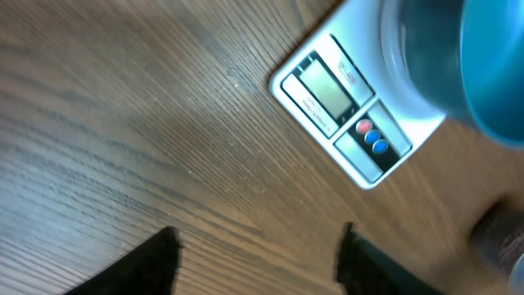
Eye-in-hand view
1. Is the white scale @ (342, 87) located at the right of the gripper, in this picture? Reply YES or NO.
YES.
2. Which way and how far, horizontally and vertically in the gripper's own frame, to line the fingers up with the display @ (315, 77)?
Right by 42 millimetres and up by 30 millimetres.
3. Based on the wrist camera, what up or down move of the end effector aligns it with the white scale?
Up by 21 millimetres.
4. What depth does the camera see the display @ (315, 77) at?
210 millimetres.
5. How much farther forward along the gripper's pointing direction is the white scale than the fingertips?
147 millimetres.
